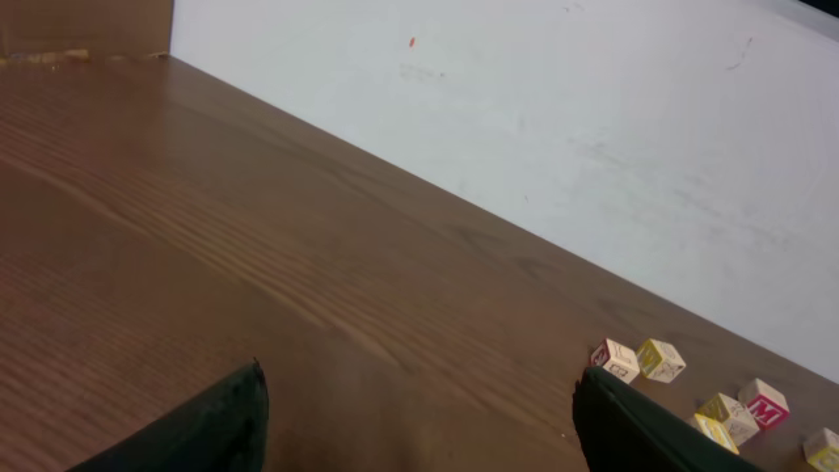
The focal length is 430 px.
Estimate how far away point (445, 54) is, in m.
0.54
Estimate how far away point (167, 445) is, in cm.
6.1
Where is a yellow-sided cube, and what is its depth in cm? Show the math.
Position in the image: (662, 365)
Opposite edges: (644, 375), (673, 346)
Span in pixels = √((673 - 644)² + (375 - 346)²) = 41 px
Real span ≈ 4.2 cm
Distance from the camera = focal length · real span / span in pixels = 430 · 4.2 / 41 = 44.0 cm
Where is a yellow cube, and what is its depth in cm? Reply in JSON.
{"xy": [814, 446], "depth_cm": 42.4}
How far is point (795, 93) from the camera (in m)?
0.47
